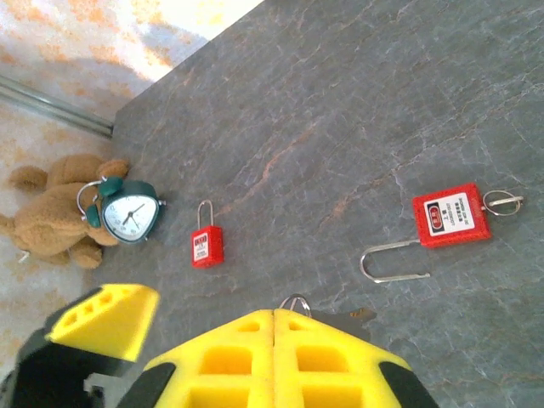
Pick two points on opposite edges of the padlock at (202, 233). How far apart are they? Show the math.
Physical size ≈ 4.1 cm
Edge pixels: (191, 234), (222, 233)
Size in pixels = √((222 − 191)² + (234 − 233)²) = 31 px
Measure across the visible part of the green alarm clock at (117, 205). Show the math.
Physical size ≈ 7.8 cm
Edge pixels: (106, 228), (131, 180)
Size in pixels = √((131 − 106)² + (228 − 180)²) = 54 px
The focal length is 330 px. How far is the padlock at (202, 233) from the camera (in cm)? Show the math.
Depth = focal length × physical size / size in pixels = 330 × 4.1 / 31 = 43.6 cm
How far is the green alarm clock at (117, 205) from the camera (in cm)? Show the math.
Depth = focal length × physical size / size in pixels = 330 × 7.8 / 54 = 47.7 cm
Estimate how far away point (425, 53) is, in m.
0.305
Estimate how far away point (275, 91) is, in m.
0.423
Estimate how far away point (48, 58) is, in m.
0.597
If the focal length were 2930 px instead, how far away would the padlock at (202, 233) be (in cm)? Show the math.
Depth = focal length × physical size / size in pixels = 2930 × 4.1 / 31 = 387.5 cm
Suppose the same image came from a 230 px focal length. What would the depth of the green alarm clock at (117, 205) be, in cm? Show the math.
Depth = focal length × physical size / size in pixels = 230 × 7.8 / 54 = 33.2 cm
